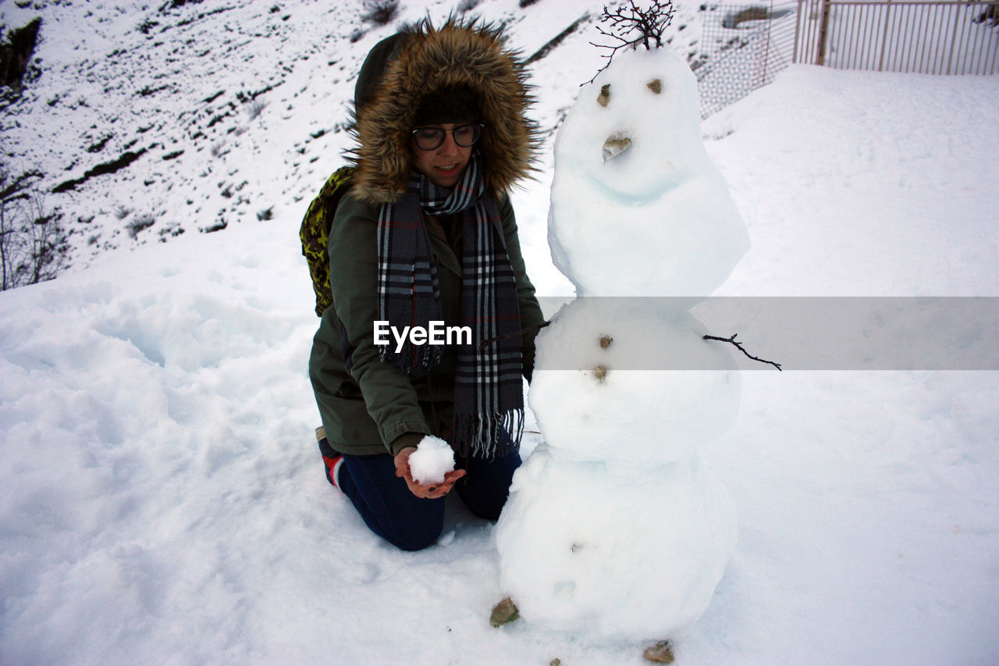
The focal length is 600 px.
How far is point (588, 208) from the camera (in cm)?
102.0
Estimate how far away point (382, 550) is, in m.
1.39
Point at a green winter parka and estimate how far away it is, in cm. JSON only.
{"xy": [378, 180], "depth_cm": 127.4}
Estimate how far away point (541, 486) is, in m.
1.18
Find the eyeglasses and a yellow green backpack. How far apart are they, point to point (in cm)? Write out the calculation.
Eyeglasses: pixel (439, 134), depth ≈ 128.3 cm
Yellow green backpack: pixel (321, 234), depth ≈ 141.8 cm
Difference across the image ≈ 35.1 cm
Depth difference = 141.8 − 128.3 = 13.5 cm
Distance = √(difference across the image² + depth difference²) = √(35.1² + 13.5²) = 37.6 cm
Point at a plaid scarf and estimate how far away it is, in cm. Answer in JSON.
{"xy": [480, 307], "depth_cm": 135.4}
